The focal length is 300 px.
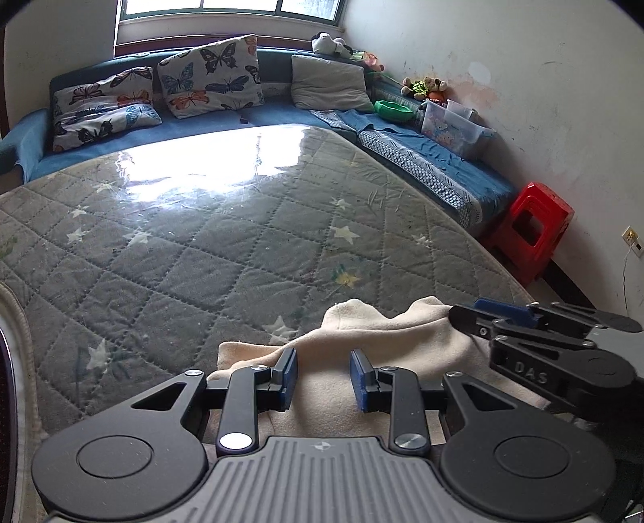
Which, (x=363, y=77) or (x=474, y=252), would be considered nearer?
(x=474, y=252)

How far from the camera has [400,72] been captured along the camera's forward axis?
195.0 centimetres

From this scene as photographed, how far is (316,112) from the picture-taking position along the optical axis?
5.472 feet

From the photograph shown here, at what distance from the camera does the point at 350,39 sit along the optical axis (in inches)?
85.62

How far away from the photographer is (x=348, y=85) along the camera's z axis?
1.806m

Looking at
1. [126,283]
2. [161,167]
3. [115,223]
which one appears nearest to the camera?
[126,283]

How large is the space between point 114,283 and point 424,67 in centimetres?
245.3

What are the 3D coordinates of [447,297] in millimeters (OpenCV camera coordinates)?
(114, 13, 263)

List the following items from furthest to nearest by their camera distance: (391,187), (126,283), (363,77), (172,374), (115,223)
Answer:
1. (363,77)
2. (391,187)
3. (115,223)
4. (126,283)
5. (172,374)

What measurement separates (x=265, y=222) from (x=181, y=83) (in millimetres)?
1638

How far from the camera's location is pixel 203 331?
19.1 cm

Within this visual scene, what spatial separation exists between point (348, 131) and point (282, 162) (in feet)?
4.434

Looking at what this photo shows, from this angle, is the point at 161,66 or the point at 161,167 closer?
the point at 161,167

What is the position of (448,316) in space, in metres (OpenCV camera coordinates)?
(0.091, 0.025, 0.208)

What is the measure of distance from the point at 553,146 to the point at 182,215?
75.66 inches

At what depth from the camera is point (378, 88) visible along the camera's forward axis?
1.966 meters

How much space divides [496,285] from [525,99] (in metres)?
1.806

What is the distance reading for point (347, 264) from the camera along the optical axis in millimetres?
265

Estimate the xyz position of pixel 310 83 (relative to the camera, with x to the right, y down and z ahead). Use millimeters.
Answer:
(-93, -1355, 1711)

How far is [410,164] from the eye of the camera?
1.385m

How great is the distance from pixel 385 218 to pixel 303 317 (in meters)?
0.174

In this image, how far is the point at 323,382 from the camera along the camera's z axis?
15.8cm

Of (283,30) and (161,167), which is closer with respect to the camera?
(161,167)
